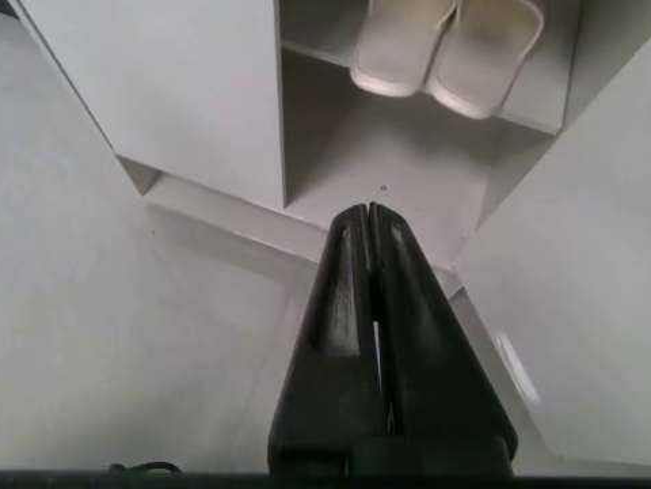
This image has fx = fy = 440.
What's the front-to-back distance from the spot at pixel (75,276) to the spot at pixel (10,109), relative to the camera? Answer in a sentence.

It's 16.2 cm farther away.

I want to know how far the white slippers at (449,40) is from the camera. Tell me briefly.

Close to 47.5 cm.

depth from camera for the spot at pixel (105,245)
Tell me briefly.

Depth: 79.8 cm.

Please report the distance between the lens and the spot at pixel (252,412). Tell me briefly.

70.0 cm or so.

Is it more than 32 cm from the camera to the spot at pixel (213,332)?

yes

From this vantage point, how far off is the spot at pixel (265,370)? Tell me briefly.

71.7 cm or so.

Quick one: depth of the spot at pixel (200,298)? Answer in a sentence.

Its depth is about 76.3 cm.

